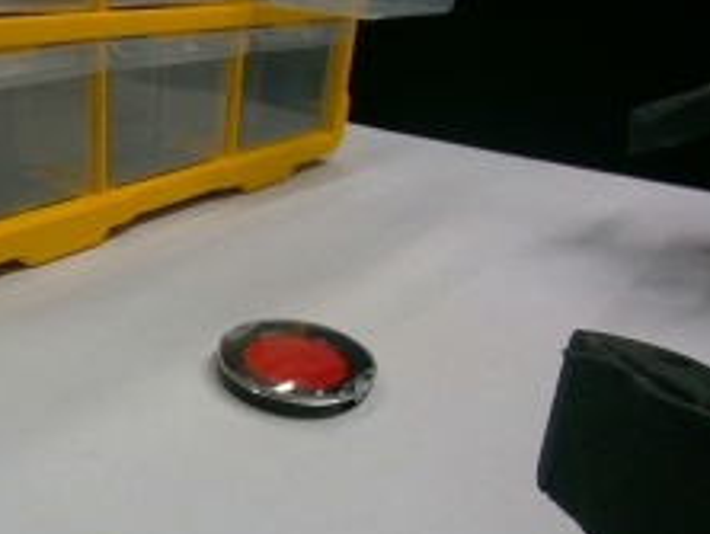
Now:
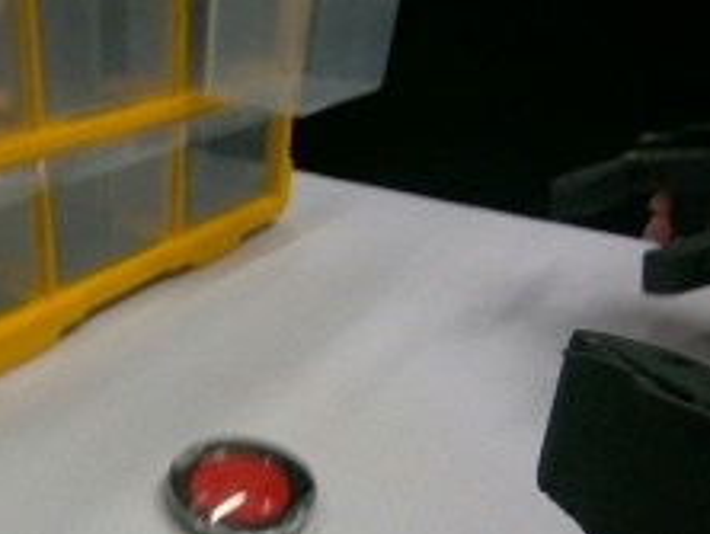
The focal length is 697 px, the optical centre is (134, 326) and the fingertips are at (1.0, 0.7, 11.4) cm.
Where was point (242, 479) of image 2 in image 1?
[297, 352]
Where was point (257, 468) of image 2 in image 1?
[312, 344]
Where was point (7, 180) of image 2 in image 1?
[65, 58]
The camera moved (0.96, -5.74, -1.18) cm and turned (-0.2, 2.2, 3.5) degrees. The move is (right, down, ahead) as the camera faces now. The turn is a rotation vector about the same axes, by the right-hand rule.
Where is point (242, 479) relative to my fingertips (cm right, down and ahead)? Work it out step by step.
Same point in image 1: (297, 352)
Lens distortion: small
With the camera's turn undone = (297, 352) rotated by (0.2, -2.2, -3.5) degrees = (270, 340)
Disparity in y = 340 - 479 = -139 px
Pixels from centre = 340 - 326 = 14 px
Depth = (focal length * move down - pixels from centre * move ahead) / disparity = (697 * (-5.74) - 14 * (-1.18)) / (-139) = (-4000.78 - (-16.52)) / (-139) = -3984.26 / (-139) = 28.7 cm
Right of the camera = (x - centre x) * depth / focal length = (242 - 134) * 28.7 / 697 = 4.4 cm
Down from the camera = (y - centre y) * depth / focal length = (479 - 326) * 28.7 / 697 = 6.3 cm
Offset = (right, down, depth) - fingertips = (4.4, 6.3, 28.7) - (1.0, 0.7, 11.4) = (3.4, 5.6, 17.3) cm
If I closed now, would that point be between the fingertips? no
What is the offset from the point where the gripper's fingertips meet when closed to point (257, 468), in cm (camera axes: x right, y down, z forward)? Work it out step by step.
Same point in image 1: (312, 344)
Lens distortion: small
With the camera's turn undone = (312, 344) rotated by (0.2, -2.2, -3.5) degrees = (284, 331)
Disparity in y = 331 - 468 = -137 px
Pixels from centre = 331 - 326 = 5 px
Depth = (focal length * move down - pixels from centre * move ahead) / disparity = (697 * (-5.74) - 5 * (-1.18)) / (-137) = (-4000.78 - (-5.9)) / (-137) = -3994.88 / (-137) = 29.2 cm
Right of the camera = (x - centre x) * depth / focal length = (257 - 134) * 29.2 / 697 = 5.2 cm
Down from the camera = (y - centre y) * depth / focal length = (468 - 326) * 29.2 / 697 = 5.9 cm
Offset = (right, down, depth) - fingertips = (5.2, 5.9, 29.2) - (1.0, 0.7, 11.4) = (4.2, 5.2, 17.8) cm
If I closed now, would that point be between the fingertips? no
